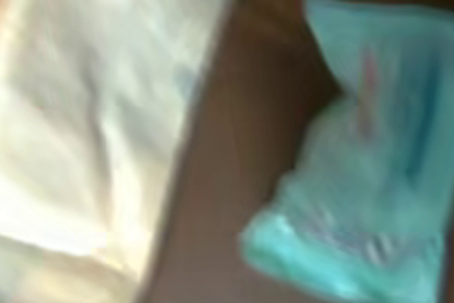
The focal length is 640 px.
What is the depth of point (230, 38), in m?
0.30
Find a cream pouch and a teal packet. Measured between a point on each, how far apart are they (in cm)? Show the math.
Cream pouch: pixel (20, 103), depth ~ 24.5 cm
Teal packet: pixel (378, 162), depth ~ 23.6 cm
Offset across the image ~ 13.8 cm
Depth offset = 24.5 - 23.6 = 0.9 cm
Straight-line distance = sqrt(offset across the image**2 + depth offset**2) = sqrt(13.8**2 + 0.9**2) = 13.8 cm
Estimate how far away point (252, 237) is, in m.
0.24
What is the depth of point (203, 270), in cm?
27.0
